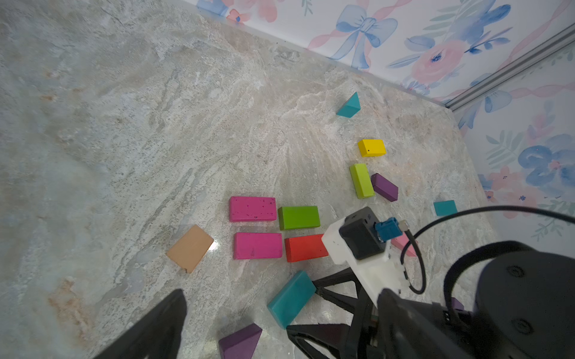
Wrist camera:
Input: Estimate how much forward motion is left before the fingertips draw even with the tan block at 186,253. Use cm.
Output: 8.5 cm
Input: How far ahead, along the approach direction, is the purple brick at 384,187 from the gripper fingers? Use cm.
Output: 27.9 cm
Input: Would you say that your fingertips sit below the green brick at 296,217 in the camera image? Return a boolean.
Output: true
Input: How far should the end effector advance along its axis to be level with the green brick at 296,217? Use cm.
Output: 16.8 cm
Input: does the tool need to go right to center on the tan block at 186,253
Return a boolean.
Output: false
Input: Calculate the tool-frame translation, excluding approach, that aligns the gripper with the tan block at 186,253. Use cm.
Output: 9.5 cm left, then 5.9 cm down
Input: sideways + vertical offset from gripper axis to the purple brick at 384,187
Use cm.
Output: 19.5 cm right, then 9.5 cm down
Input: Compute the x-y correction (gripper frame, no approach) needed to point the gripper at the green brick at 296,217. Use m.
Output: 0.019 m right, then 0.080 m down
